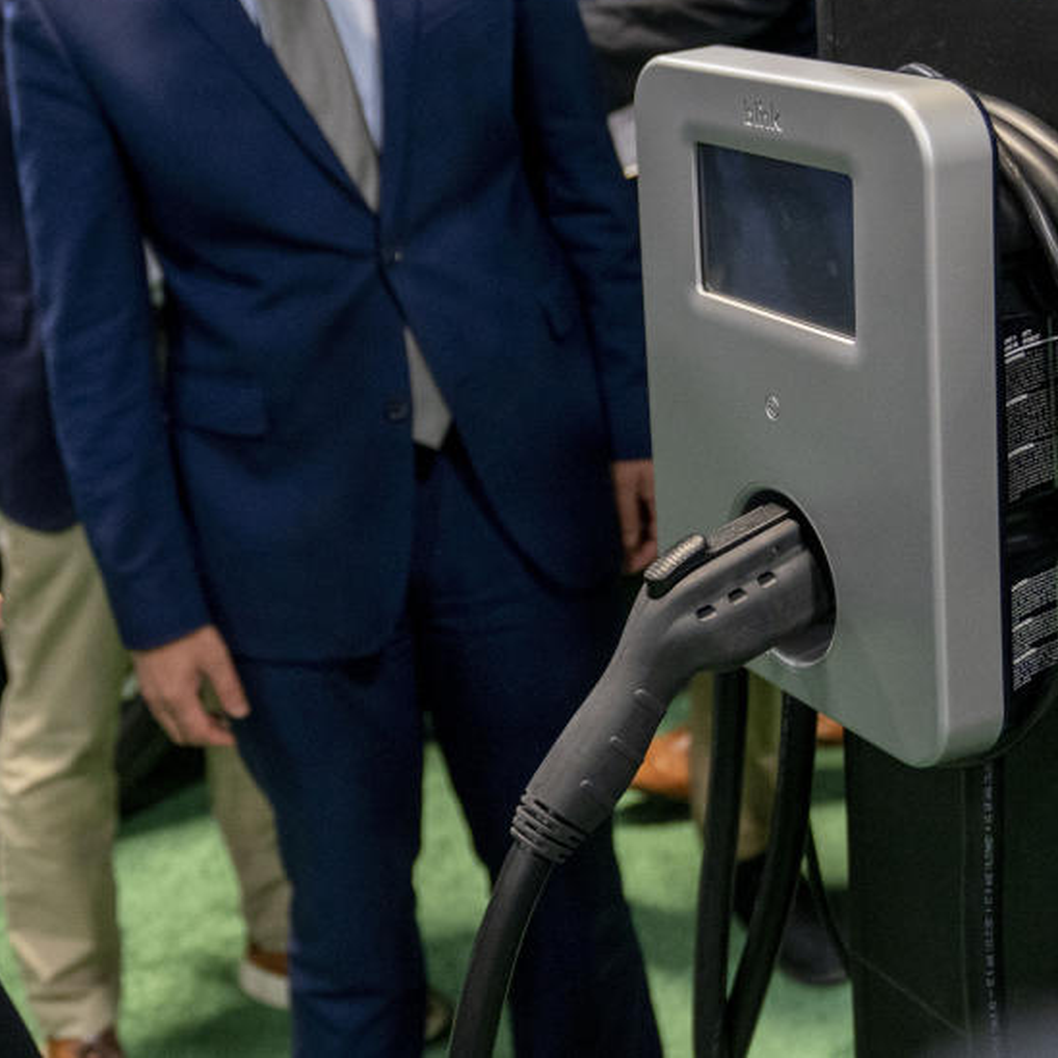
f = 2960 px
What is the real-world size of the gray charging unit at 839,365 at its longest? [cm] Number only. 38.0
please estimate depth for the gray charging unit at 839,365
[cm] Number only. 155.3
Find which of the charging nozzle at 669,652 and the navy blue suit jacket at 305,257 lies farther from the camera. navy blue suit jacket
